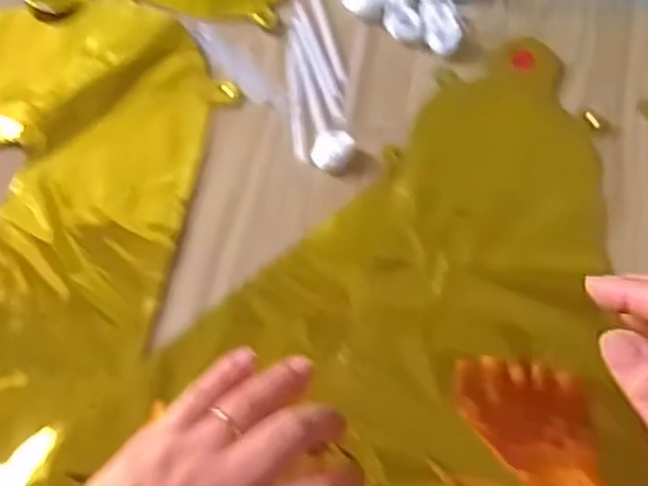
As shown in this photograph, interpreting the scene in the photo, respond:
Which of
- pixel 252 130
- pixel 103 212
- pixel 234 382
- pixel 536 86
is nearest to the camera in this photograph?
pixel 234 382

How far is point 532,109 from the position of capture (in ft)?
1.578

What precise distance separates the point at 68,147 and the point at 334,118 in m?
0.160

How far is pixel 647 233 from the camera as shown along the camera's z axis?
1.517ft

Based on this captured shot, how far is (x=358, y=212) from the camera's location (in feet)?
1.413

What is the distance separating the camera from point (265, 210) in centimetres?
42.3

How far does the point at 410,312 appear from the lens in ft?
1.346

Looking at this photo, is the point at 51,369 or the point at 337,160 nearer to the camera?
the point at 51,369

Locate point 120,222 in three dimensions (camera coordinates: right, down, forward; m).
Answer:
(-0.112, -0.011, 0.399)

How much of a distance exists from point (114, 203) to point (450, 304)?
0.188 m

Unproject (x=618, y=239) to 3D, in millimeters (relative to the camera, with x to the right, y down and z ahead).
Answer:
(165, -5, 459)

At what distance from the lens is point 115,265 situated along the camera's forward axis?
39.3cm

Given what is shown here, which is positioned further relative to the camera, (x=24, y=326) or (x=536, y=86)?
(x=536, y=86)

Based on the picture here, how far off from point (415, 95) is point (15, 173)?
0.810ft

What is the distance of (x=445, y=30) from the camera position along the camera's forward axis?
1.584 ft

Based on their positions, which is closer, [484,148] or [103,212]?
[103,212]

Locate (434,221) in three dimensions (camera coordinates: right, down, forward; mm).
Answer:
(60, -14, 435)

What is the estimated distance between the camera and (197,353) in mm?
383

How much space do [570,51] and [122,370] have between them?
350mm

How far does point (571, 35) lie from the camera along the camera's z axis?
51.2 cm

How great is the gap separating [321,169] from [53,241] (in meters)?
0.157

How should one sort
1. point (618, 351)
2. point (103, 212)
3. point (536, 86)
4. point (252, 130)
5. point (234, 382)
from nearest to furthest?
point (618, 351) → point (234, 382) → point (103, 212) → point (252, 130) → point (536, 86)

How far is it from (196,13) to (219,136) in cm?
9.7
